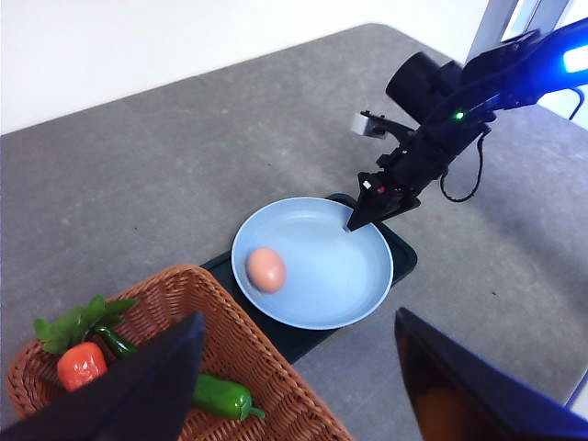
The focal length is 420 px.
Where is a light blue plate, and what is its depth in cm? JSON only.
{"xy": [331, 266], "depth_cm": 55.3}
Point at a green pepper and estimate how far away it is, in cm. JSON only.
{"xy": [221, 398], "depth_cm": 38.1}
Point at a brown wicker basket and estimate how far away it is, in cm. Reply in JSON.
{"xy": [231, 341], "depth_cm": 42.8}
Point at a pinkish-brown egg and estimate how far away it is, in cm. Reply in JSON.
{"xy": [267, 268], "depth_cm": 50.0}
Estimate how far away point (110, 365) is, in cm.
39.1
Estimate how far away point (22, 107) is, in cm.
65.8
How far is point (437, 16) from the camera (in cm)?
123.5
